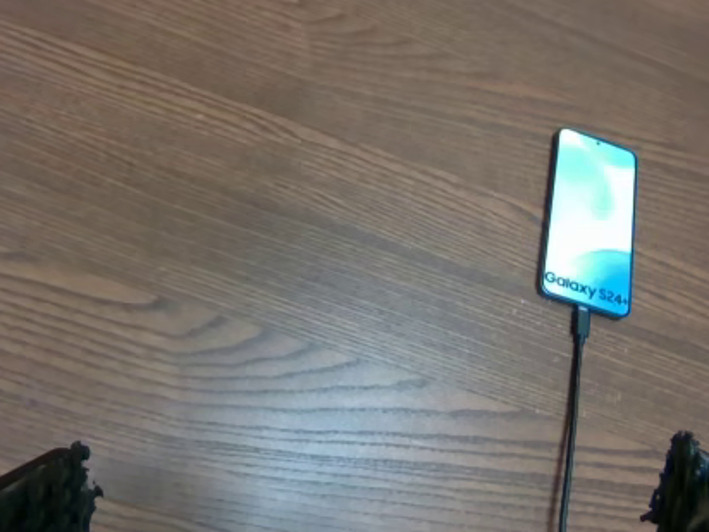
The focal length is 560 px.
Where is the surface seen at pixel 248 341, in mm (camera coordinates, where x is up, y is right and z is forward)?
(-49, -68, 358)

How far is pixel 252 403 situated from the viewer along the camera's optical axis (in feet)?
1.128

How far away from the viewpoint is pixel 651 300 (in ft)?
1.448

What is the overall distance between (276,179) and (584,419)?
27.8cm

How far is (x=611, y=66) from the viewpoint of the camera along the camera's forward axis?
0.531 m

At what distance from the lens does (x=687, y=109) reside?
533 mm

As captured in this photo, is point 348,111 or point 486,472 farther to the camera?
point 348,111

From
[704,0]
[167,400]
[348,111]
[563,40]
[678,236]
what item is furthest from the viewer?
[704,0]

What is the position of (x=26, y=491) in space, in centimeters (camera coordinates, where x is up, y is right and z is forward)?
(-2.9, -4.2, 7.0)

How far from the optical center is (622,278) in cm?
43.2

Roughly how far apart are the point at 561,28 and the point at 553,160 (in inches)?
6.13

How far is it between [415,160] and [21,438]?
12.66 inches

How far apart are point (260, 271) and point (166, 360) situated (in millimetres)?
84

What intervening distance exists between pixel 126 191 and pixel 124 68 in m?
0.102

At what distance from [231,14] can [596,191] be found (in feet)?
1.075

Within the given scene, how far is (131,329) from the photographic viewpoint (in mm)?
344

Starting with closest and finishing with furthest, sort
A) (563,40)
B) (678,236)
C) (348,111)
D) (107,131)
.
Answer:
(107,131)
(348,111)
(678,236)
(563,40)

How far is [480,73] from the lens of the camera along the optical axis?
489 millimetres

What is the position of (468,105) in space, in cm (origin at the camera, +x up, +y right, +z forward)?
(13.4, 9.6, 47.3)

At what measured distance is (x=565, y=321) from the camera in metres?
0.416

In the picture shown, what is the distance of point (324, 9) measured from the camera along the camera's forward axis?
1.561 ft

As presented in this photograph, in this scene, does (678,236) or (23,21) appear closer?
(23,21)

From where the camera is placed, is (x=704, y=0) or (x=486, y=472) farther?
(x=704, y=0)
